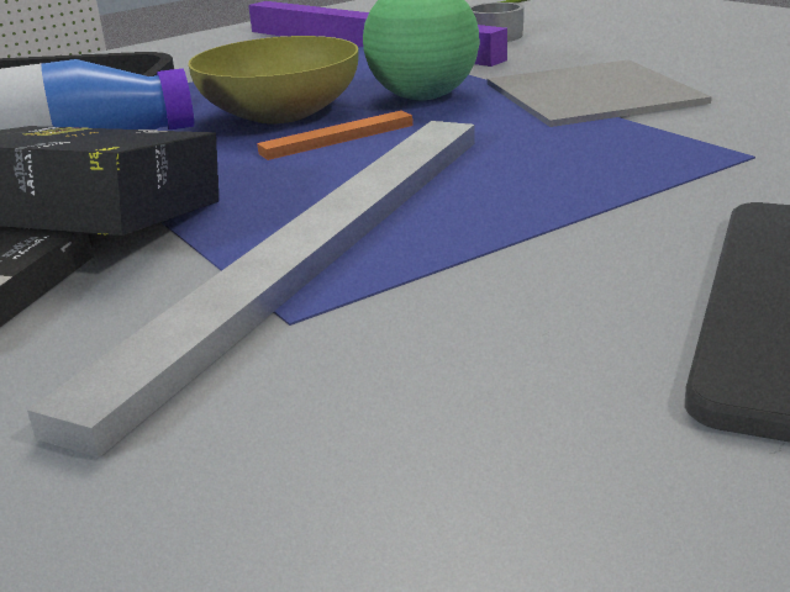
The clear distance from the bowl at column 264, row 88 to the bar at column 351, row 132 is 0.019 m.
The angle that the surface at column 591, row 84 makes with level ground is 0°.
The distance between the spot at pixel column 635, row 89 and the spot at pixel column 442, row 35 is 0.115 m.
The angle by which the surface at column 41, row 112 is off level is 70°.
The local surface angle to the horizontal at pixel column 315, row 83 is 77°.
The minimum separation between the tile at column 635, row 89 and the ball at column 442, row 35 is 0.019 m.
